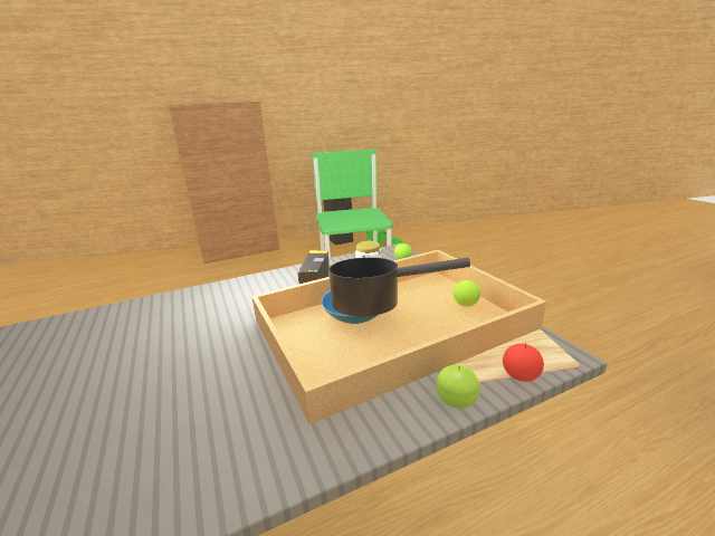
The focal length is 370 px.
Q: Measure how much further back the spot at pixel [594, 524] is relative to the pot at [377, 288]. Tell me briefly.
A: Roughly 22.9 cm farther from the camera.
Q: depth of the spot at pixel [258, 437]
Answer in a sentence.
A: That's 64.6 cm.
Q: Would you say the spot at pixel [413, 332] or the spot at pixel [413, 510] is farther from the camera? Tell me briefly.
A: The spot at pixel [413, 510], I'd say.
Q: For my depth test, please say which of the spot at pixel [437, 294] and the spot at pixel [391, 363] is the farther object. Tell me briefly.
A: The spot at pixel [437, 294], by depth.
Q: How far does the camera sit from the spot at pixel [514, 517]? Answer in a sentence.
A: The spot at pixel [514, 517] sits about 110.6 cm away.
